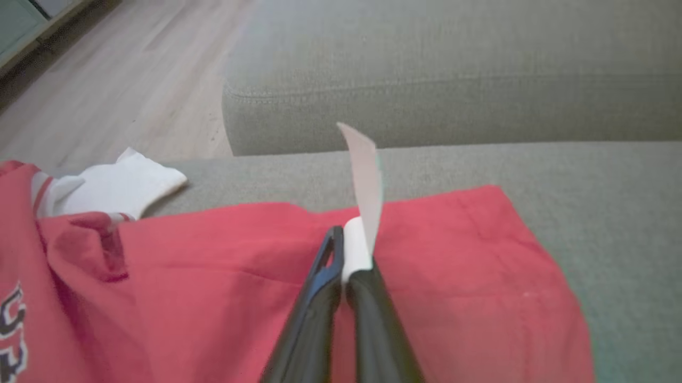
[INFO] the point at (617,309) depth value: 3.6 in
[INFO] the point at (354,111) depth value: 10.7 in
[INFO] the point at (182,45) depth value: 48.6 in
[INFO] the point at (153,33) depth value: 55.8 in
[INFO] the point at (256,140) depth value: 12.5 in
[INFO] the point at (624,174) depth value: 4.9 in
